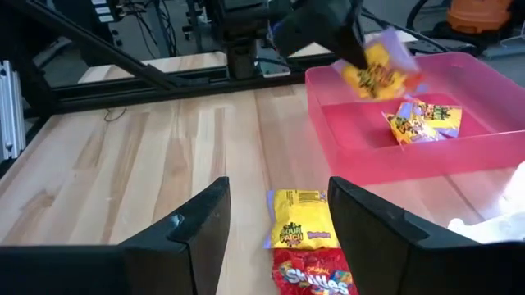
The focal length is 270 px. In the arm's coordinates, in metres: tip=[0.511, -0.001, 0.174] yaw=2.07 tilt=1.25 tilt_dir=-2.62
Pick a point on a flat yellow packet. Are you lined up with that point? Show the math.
Flat yellow packet: pixel (299, 219)
Where the gripper would land if it went straight down: below the image
Offset right in the image ≈ 0.015 m
Offset up in the image ≈ 0.091 m
Image right, in the arm's axes = (cos(yaw), sin(yaw)) = (cos(2.07), sin(2.07)) = (-0.479, 0.878)
Image up, in the arm's axes = (-sin(yaw), cos(yaw)) = (-0.878, -0.479)
Move = offset right × image right + offset up × image up = 0.015 × (-0.479, 0.878) + 0.091 × (-0.878, -0.479) = (-0.087, -0.030) m
Target = tip + move = (0.511, -0.001) + (-0.087, -0.030) = (0.424, -0.031) m
Length of the move = √((-0.087)² + (-0.030)²) = 0.092 m
Lined up (within 0.02 m)? 0.092 ≥ 0.02, so no
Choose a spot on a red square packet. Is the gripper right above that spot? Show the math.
Red square packet: pixel (313, 273)
Where the gripper would land if it went straight down: below the image
Offset right in the image ≈ 0.021 m
Offset up in the image ≈ 0.037 m
Image right, in the arm's axes = (cos(yaw), sin(yaw)) = (cos(2.07), sin(2.07)) = (-0.479, 0.878)
Image up, in the arm's axes = (-sin(yaw), cos(yaw)) = (-0.878, -0.479)
Move = offset right × image right + offset up × image up = 0.021 × (-0.479, 0.878) + 0.037 × (-0.878, -0.479) = (-0.043, 0.001) m
Target = tip + move = (0.511, -0.001) + (-0.043, 0.001) = (0.468, 0.000) m
Length of the move = √((-0.043)² + 0.001²) = 0.043 m
Lined up (within 0.02 m)? 0.043 ≥ 0.02, so no
